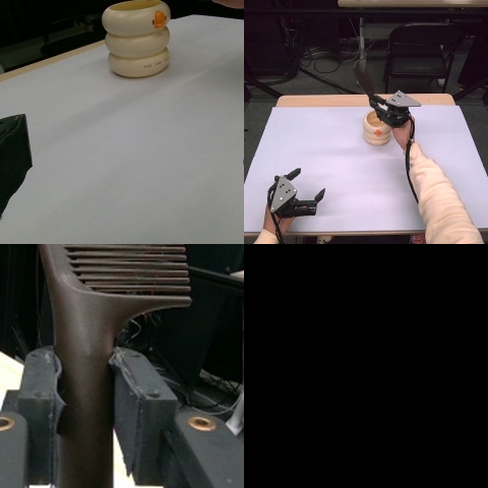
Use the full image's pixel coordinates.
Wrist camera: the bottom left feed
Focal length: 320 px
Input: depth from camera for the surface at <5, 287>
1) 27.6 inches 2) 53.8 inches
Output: 2)
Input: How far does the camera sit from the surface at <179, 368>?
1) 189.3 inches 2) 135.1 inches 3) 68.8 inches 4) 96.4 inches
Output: 3)
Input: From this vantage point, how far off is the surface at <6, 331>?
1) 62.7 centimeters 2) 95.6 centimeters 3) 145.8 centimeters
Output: 3)
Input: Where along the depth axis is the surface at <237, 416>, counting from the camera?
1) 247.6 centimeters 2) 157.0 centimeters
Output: 2)
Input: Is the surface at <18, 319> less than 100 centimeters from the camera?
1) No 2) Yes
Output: 1)
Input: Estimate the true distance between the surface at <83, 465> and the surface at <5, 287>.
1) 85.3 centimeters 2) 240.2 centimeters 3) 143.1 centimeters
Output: 3)
